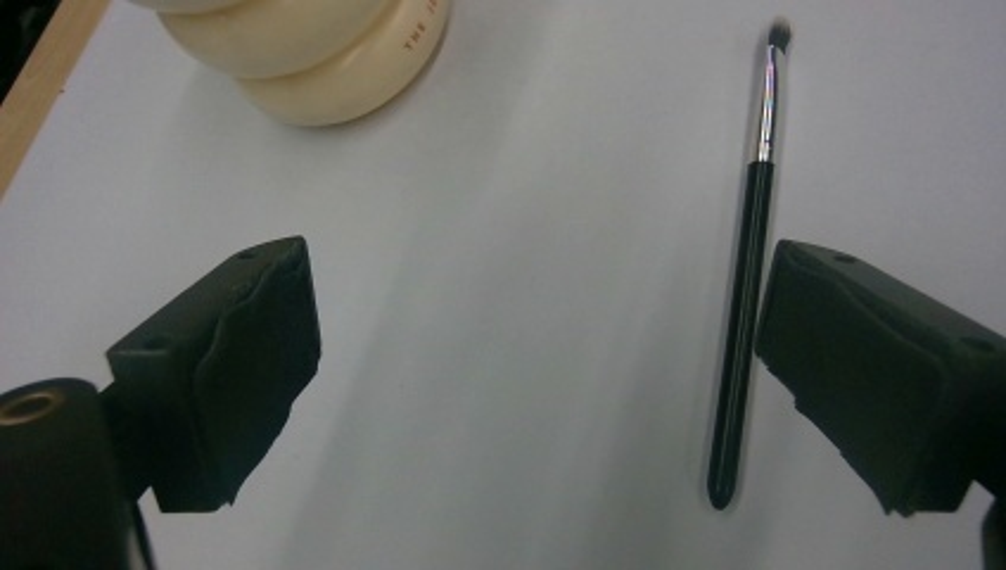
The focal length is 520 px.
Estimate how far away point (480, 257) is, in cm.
18.8
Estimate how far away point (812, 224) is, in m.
0.16
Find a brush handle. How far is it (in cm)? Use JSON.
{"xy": [727, 431], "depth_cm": 14.8}
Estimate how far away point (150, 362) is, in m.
0.06
